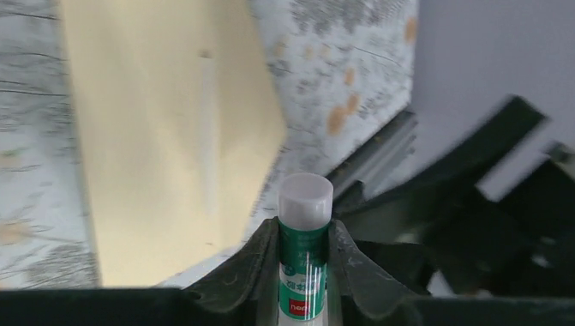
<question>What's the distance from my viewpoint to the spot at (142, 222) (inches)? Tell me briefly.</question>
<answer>The spot at (142, 222) lies at roughly 10.8 in from the camera.</answer>
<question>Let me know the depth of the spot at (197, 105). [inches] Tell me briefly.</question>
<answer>Measured from the camera, the spot at (197, 105) is 11.3 in away.</answer>
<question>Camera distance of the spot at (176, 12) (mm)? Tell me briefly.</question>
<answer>Seen from the camera, the spot at (176, 12) lies at a depth of 253 mm.</answer>
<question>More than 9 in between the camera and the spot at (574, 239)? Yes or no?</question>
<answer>No</answer>
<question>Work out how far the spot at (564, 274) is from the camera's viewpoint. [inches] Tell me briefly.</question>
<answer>From the lens, the spot at (564, 274) is about 6.2 in away.</answer>
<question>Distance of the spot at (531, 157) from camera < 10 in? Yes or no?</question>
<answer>No</answer>
